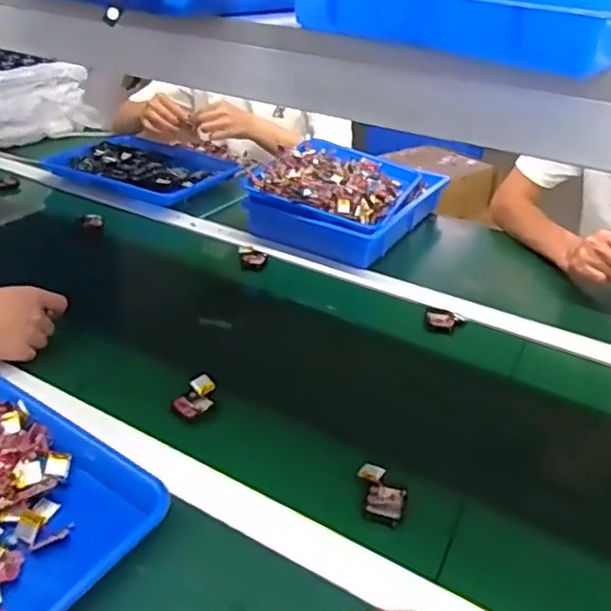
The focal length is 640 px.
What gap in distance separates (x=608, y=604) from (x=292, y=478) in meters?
0.273

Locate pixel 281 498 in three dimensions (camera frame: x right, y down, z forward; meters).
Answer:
(-0.021, 0.162, 0.618)

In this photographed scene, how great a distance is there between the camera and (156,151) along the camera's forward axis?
4.171 feet

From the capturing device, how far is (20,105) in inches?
49.69

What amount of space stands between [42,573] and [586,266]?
0.726m

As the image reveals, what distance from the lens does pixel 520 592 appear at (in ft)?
1.865

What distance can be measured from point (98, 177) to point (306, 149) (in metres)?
0.379

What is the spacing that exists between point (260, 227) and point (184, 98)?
21.45 inches

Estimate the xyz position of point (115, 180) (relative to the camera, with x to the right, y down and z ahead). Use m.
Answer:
(-0.337, -0.233, 1.111)

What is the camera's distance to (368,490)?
0.618m

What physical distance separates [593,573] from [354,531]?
196 mm

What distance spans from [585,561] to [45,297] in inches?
23.67

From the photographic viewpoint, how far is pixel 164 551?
54.3cm

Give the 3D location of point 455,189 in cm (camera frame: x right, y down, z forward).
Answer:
(61.5, -49.6, 253.4)

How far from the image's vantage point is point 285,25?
39.1 centimetres

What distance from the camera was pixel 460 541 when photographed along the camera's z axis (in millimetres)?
589

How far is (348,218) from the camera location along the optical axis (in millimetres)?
952

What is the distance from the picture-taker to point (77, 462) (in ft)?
2.027
